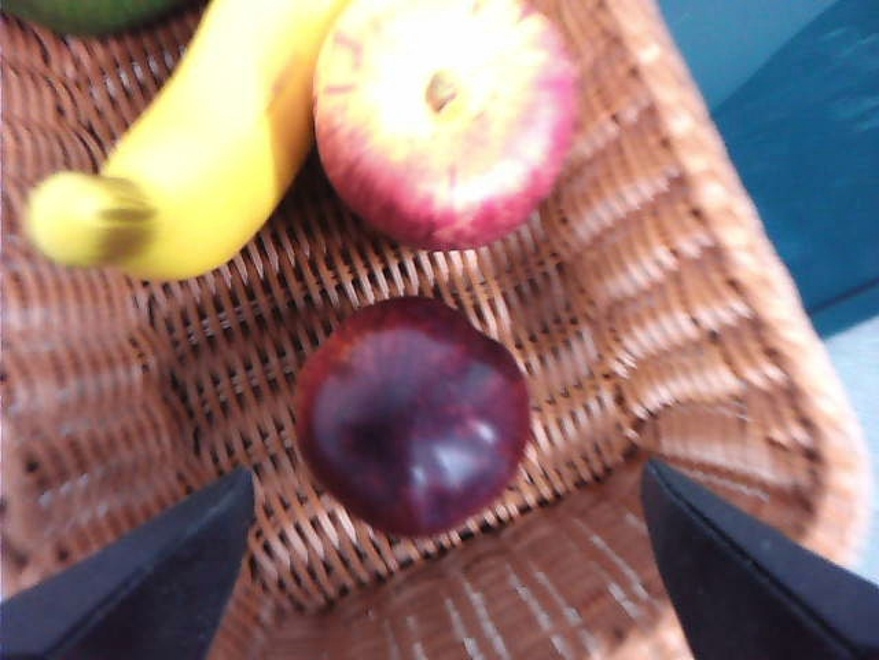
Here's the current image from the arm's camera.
Does aligning the hand with the wicker basket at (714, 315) involve moving right?
A: Yes
B: No
A
distance from fingertips to the yellow banana?
A: 3.7 inches
B: 2.4 inches
A
What is the lateral distance, with direction, from the gripper tips to the plum (inches)?
0.4 inches to the left
To get the tool pointing straight at the red apple, which way do I go and by how much?
A: 0.1 inches to the left / 2.6 inches down
B: 0.1 inches to the left / 2.6 inches up
B
